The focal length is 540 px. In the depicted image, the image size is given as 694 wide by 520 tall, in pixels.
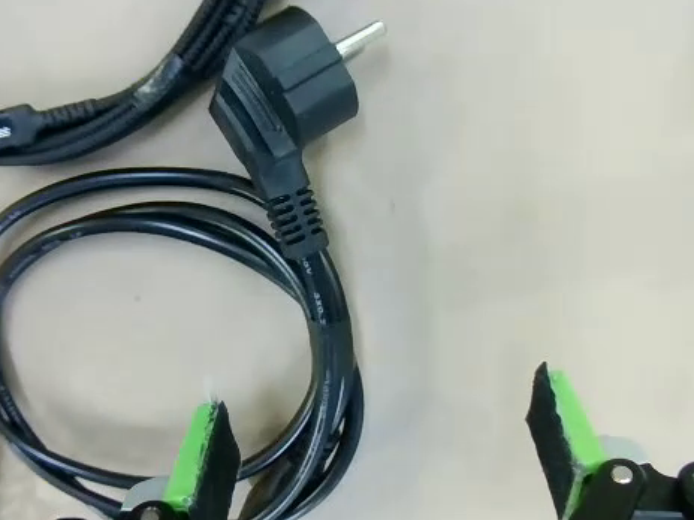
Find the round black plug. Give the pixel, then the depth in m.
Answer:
(287,88), 0.134 m

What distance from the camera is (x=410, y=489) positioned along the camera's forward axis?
21.3 cm

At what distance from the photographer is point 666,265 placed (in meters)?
0.183

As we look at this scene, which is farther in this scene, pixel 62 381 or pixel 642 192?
pixel 62 381

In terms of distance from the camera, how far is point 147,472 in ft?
0.700

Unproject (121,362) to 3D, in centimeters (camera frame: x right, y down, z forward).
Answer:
(-8.8, 4.0, 19.7)

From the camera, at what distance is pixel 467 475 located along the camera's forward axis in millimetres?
211

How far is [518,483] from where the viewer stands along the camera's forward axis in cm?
21.2

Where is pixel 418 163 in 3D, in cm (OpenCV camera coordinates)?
(2.3, -3.1, 17.4)

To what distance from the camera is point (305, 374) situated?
197mm

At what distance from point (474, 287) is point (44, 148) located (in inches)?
6.13

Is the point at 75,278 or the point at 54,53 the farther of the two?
the point at 75,278

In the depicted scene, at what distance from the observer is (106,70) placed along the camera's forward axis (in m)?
0.165

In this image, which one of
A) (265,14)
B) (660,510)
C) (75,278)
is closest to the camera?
(660,510)

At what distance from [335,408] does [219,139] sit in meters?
0.096

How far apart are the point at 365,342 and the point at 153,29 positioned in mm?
132

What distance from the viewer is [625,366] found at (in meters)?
0.196

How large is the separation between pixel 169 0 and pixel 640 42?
0.527 ft
